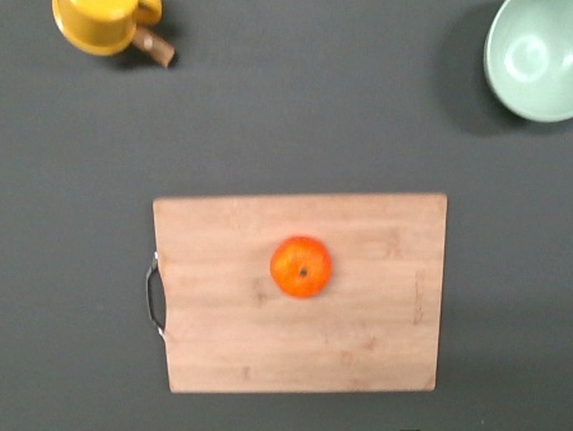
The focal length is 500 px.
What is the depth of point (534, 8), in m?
0.49
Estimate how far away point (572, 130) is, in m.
0.54
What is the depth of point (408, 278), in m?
0.57
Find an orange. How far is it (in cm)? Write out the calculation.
Pixel: (301, 259)
Edge pixels: (270, 267), (331, 267)
Span in pixels = 331 - 270 = 61 px
True span ≈ 6.5 cm
Distance = focal length * true span / span in pixels = 500 * 6.5 / 61 = 53.3 cm
